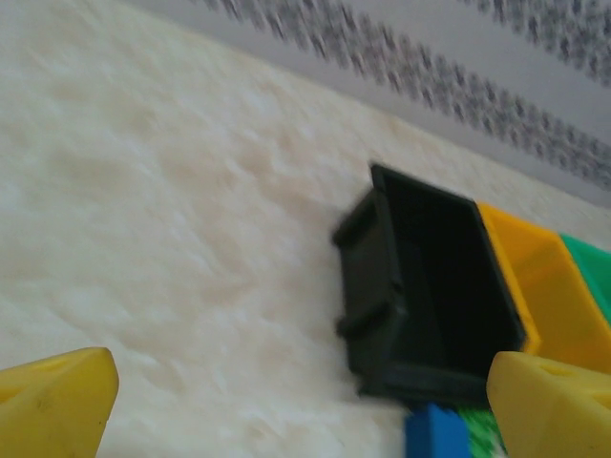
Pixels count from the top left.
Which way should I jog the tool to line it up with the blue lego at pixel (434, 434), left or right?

right

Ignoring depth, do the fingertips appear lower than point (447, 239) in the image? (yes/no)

yes

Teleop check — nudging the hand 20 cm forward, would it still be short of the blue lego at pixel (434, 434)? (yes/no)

no

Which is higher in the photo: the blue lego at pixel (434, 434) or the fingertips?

the fingertips

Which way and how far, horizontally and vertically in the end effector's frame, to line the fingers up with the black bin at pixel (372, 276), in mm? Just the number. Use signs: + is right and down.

+53, +82

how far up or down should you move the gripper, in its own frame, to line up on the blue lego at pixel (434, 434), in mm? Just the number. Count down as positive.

+162

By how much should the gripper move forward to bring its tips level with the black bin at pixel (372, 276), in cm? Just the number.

17.1

